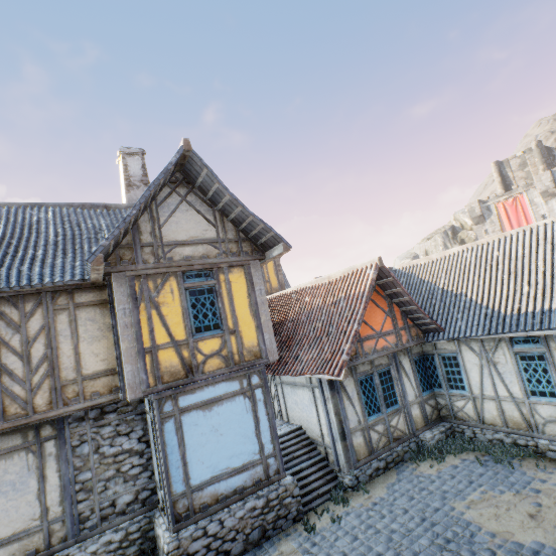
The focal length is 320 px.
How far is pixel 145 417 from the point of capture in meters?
8.72

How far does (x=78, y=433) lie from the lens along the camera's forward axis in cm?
792

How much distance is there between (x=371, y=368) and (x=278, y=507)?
4868mm

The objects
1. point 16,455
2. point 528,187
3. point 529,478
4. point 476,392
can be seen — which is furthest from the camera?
point 528,187

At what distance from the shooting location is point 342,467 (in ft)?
31.4

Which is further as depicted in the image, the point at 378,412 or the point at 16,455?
the point at 378,412

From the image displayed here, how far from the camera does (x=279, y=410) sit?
40.4 feet

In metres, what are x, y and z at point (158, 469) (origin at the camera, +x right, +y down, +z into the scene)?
(-2.89, 4.63, 7.78)

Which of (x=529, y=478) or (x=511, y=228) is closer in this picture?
(x=529, y=478)

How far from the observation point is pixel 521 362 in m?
9.46

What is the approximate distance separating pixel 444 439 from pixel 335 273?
649 cm

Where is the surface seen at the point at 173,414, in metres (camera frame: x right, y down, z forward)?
(-2.48, 3.23, 7.63)

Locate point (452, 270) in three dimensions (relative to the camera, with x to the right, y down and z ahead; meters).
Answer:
(6.59, -0.29, 12.32)

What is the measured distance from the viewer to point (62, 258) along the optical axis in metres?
8.28

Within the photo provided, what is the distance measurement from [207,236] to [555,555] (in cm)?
984

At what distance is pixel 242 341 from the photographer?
354 inches

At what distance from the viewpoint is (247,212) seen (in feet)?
28.9

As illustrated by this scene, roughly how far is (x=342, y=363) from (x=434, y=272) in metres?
6.75

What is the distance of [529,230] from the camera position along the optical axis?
10526 mm

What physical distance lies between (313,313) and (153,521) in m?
7.42

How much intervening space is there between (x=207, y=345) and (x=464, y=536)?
6.93 metres

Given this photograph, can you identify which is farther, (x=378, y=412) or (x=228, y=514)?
(x=378, y=412)

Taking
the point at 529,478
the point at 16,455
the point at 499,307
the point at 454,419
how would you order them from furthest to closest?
the point at 454,419 → the point at 499,307 → the point at 529,478 → the point at 16,455
